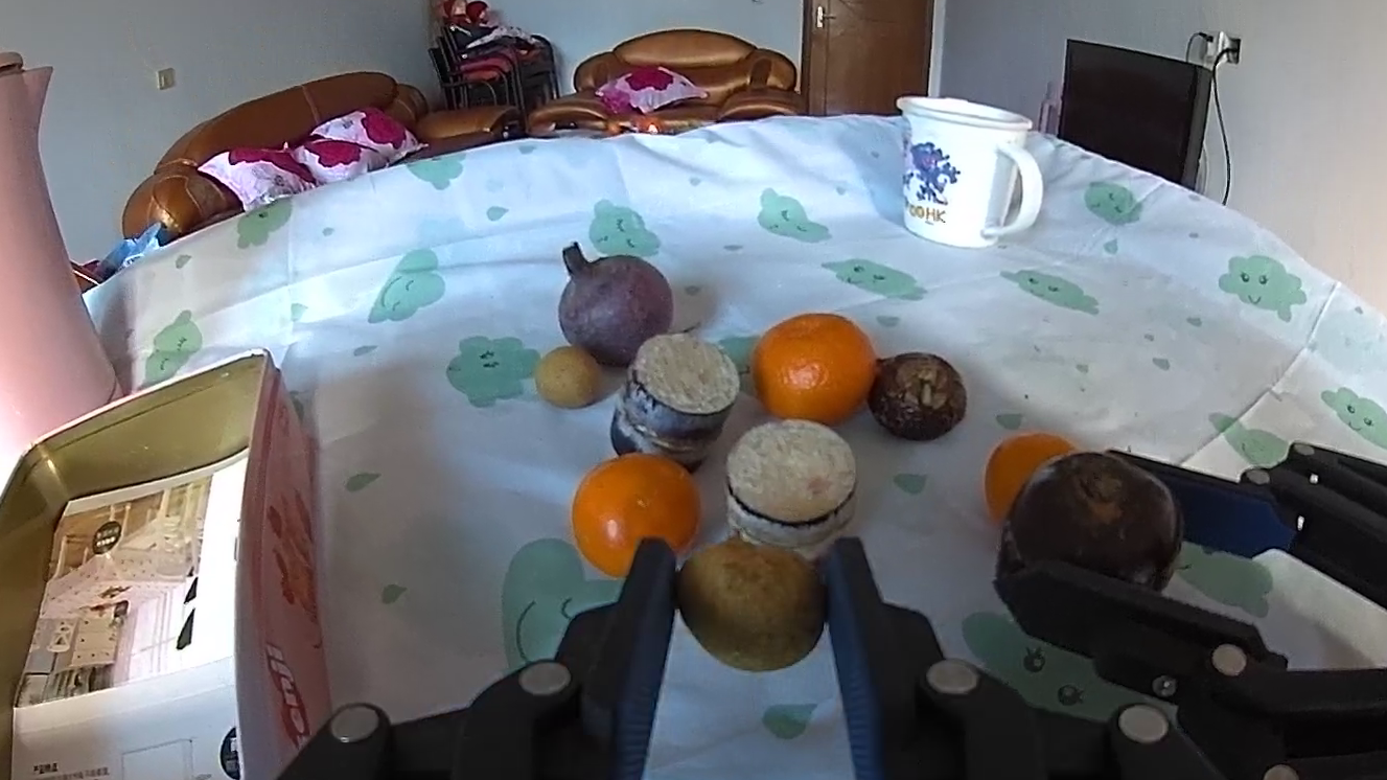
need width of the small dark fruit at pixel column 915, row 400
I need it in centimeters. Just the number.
3.8

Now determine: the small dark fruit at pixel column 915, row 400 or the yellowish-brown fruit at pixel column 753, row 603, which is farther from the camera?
small dark fruit

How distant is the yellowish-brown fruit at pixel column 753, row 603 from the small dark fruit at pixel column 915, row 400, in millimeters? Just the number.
143

